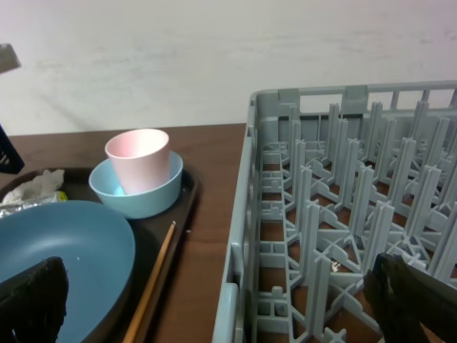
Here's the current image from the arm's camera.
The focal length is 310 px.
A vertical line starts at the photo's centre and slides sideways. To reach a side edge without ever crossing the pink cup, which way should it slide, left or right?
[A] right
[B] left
[A] right
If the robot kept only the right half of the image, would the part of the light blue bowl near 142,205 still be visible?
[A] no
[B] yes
[A] no
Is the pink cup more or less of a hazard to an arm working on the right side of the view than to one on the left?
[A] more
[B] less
[B] less
